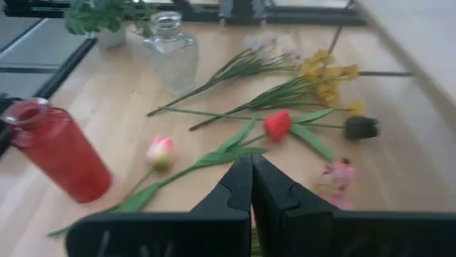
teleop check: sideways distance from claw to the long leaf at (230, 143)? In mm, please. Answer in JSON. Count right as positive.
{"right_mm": -7}

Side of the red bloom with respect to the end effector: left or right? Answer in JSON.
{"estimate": "right"}

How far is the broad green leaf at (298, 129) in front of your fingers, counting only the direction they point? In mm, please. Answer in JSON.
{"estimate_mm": 232}

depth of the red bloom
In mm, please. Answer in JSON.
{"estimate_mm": 325}

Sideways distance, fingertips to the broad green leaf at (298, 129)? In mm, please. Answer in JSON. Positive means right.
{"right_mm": 97}

